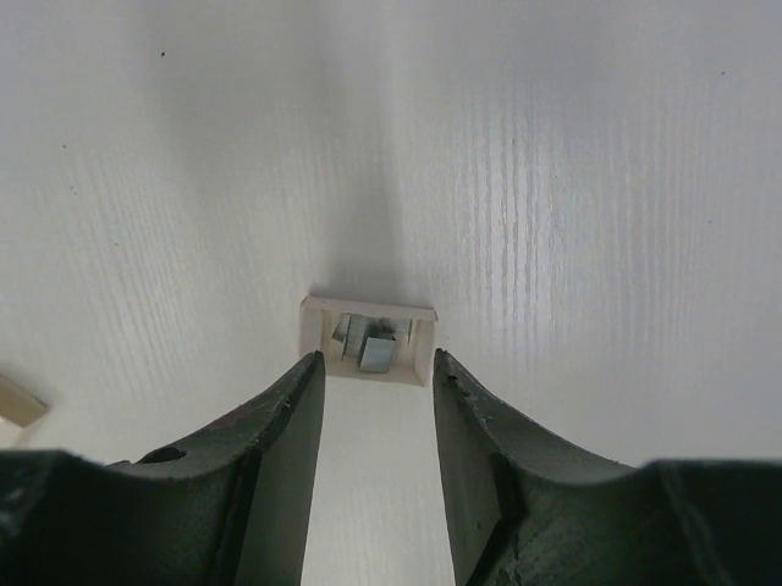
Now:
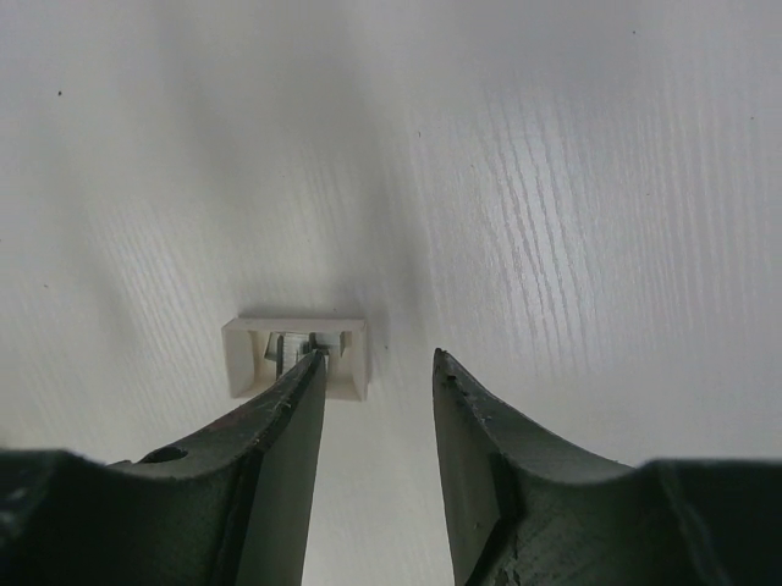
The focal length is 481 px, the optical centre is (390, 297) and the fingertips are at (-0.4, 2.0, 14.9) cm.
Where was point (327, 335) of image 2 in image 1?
[394, 321]
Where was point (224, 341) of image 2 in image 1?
[300, 317]
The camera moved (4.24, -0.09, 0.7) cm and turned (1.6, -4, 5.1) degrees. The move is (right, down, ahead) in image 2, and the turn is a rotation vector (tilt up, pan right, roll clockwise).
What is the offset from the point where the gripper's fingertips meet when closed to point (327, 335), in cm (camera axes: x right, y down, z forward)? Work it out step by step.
Match in image 1: (394, 321)
Lens distortion: small
Without the rotation = (394, 321) rotated by (-1.6, 4, -5.1) degrees = (430, 333)
Shift in x = 430 - 327 = 103 px
Pixels from centre = 430 - 390 = 40 px
Depth = (focal length * move right - pixels from centre * move ahead) / shift = (481 * 4.24 - 40 * 0.7) / 103 = (2039.44 - 28) / 103 = 2011.44 / 103 = 19.5 cm
Right of the camera = (x - centre x) * depth / focal length = (327 - 390) * 19.5 / 481 = -2.6 cm
Down from the camera = (y - centre y) * depth / focal length = (335 - 297) * 19.5 / 481 = 1.5 cm
From the fingertips = (right, down, depth) - fingertips = (-2.6, 1.5, 19.5) - (-0.4, 2.0, 14.9) = (-2.2, -0.5, 4.6) cm
Would the fingertips close on that exact spot? no
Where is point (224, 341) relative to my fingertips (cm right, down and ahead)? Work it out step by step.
Match in image 1: (300, 317)
Lens distortion: small
Without the rotation = (300, 317) rotated by (-1.6, 4, -5.1) degrees = (337, 337)
Shift in x = 337 - 224 = 113 px
Pixels from centre = 337 - 390 = -53 px
Depth = (focal length * move right - pixels from centre * move ahead) / shift = (481 * 4.24 - (-53) * 0.7) / 113 = (2039.44 - (-37.1)) / 113 = 2076.54 / 113 = 18.4 cm
Right of the camera = (x - centre x) * depth / focal length = (224 - 390) * 18.4 / 481 = -6.4 cm
Down from the camera = (y - centre y) * depth / focal length = (341 - 297) * 18.4 / 481 = 1.7 cm
From the fingertips = (right, down, depth) - fingertips = (-6.4, 1.7, 18.4) - (-0.4, 2.0, 14.9) = (-6.0, -0.3, 3.5) cm
Would the fingertips close on that exact spot? no
